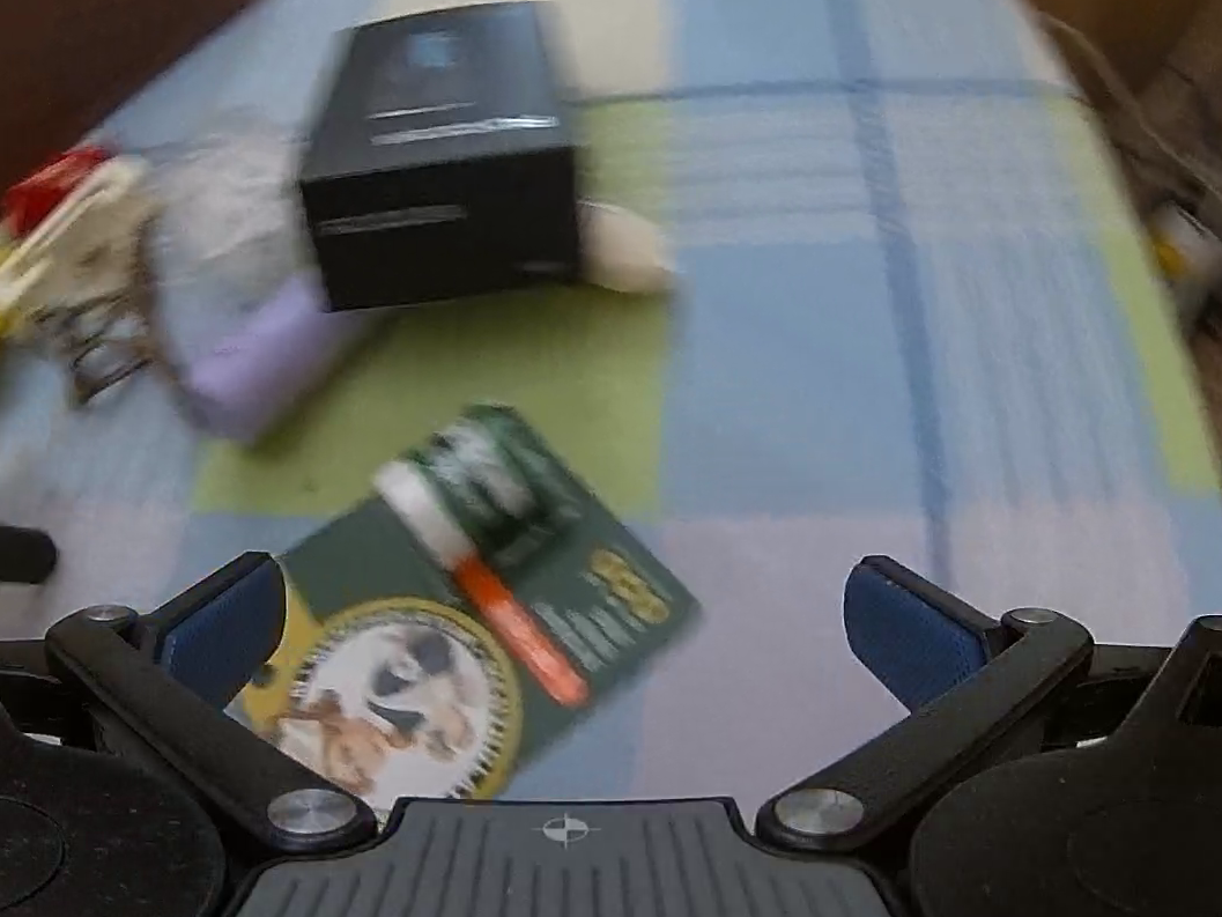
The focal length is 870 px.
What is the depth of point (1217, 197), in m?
0.55
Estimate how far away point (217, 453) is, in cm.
26.6
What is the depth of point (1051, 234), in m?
0.26
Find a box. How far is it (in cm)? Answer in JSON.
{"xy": [441, 157], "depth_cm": 22.0}
